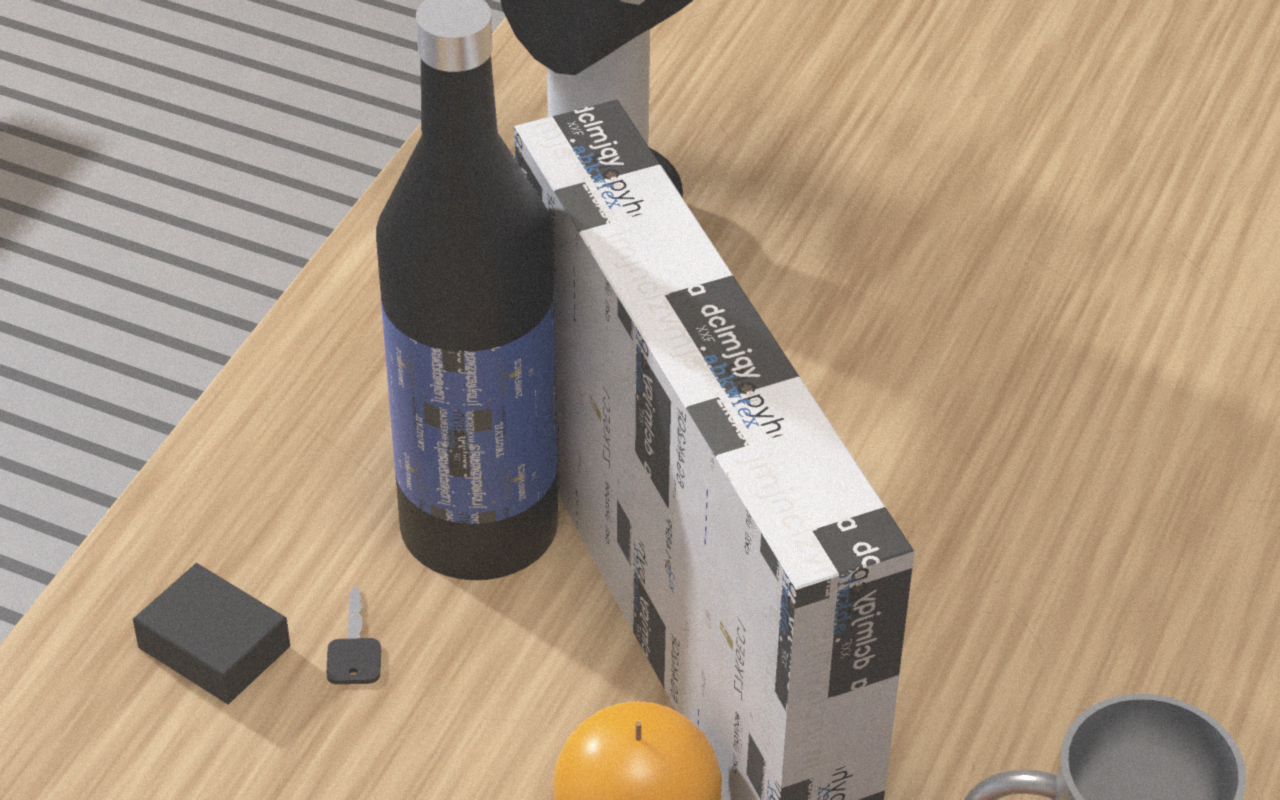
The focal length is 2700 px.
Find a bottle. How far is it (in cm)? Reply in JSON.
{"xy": [468, 321], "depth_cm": 114.3}
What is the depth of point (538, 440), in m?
1.22
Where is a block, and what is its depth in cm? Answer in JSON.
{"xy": [212, 633], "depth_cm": 121.0}
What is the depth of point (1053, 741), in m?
1.20
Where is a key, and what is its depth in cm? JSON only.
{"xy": [354, 651], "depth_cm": 122.8}
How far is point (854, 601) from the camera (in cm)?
102.4
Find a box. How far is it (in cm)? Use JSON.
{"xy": [714, 481], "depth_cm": 106.1}
